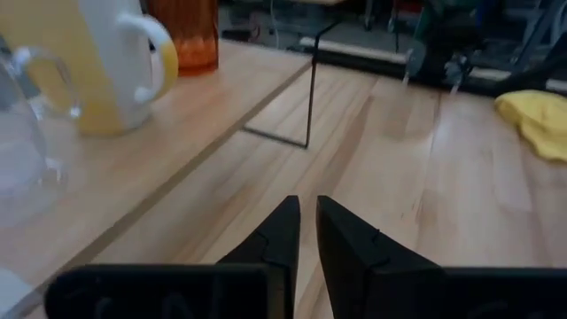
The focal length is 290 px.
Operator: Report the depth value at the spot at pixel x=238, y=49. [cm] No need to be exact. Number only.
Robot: 39
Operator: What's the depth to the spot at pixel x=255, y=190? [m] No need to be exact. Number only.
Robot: 0.39
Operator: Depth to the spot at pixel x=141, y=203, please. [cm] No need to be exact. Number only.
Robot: 18
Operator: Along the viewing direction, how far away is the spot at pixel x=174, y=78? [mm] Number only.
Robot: 202
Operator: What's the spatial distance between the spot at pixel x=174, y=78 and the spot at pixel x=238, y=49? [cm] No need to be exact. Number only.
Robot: 21
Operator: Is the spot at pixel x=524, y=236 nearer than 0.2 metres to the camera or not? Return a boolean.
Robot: False
